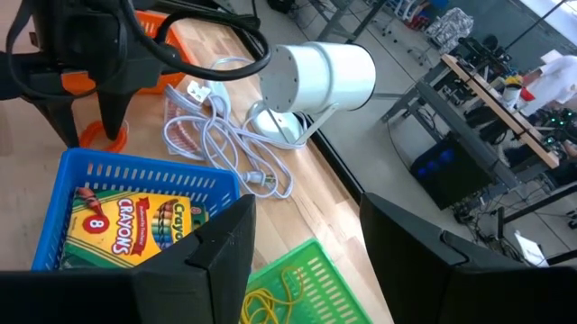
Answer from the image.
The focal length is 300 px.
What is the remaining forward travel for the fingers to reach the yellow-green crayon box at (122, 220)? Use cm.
11.7
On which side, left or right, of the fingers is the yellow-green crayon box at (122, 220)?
left
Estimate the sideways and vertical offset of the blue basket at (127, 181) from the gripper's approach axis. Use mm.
left by 159, then down by 57
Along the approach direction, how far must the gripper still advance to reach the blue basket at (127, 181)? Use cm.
15.1
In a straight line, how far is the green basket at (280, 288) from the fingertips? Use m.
0.252
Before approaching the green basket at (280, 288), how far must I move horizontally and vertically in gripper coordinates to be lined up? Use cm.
left by 1.9, then down by 19.3
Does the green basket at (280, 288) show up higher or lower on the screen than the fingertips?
lower
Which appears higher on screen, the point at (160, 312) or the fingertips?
the fingertips
